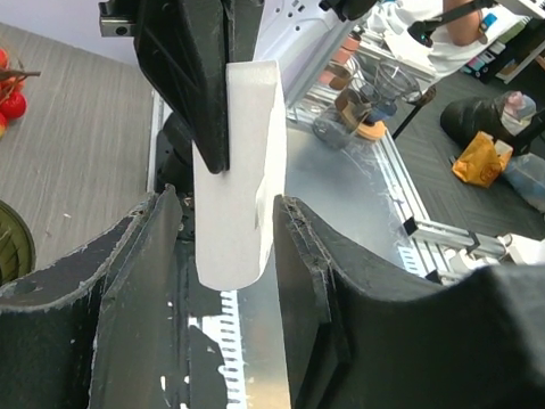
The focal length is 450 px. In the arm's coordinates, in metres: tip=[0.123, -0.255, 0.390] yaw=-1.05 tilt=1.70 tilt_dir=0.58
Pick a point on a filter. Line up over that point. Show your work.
Filter: at (238, 179)
Spot straight below the gripper: below the picture
Offset right in the picture ≈ 0.019 m
Offset up in the picture ≈ 0.041 m
Picture right, in the arm's axes = (cos(yaw), sin(yaw)) = (cos(-1.05), sin(-1.05)) = (0.498, -0.867)
Picture up, in the arm's axes = (-sin(yaw), cos(yaw)) = (0.867, 0.498)
Move = offset right * picture right + offset up * picture up = 0.019 * (0.498, -0.867) + 0.041 * (0.867, 0.498) = (0.045, 0.004) m
New position = tip + move = (0.123, -0.255) + (0.045, 0.004) = (0.168, -0.251) m
Distance to move = sqrt(0.045^2 + 0.004^2) = 0.045 m
Lined up already (within 0.02 m)? 0.045 >= 0.02, so no
